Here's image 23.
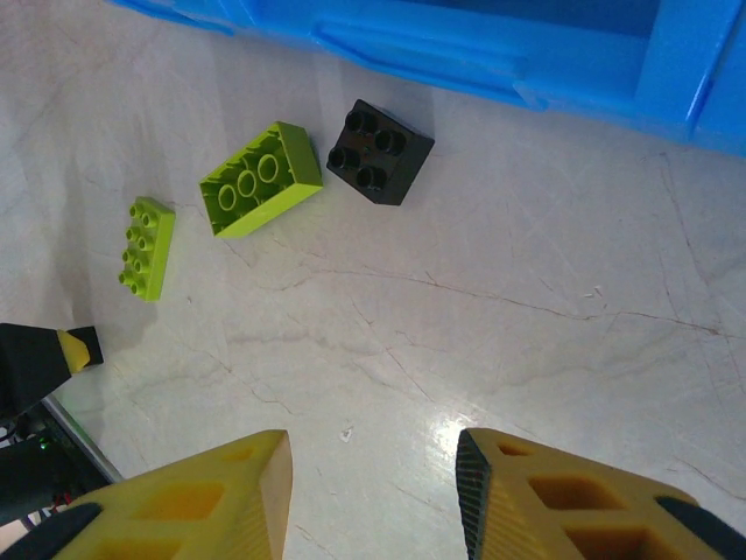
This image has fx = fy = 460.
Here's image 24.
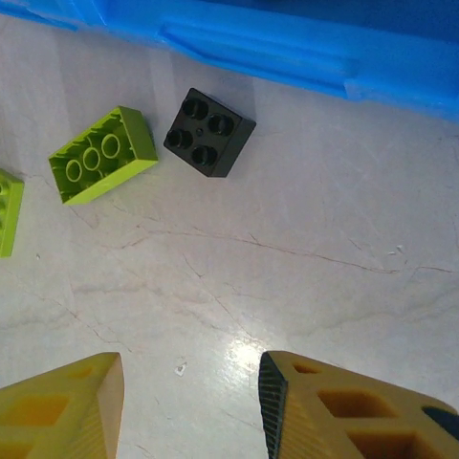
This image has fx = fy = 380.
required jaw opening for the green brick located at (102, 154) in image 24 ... 1.4 inches.
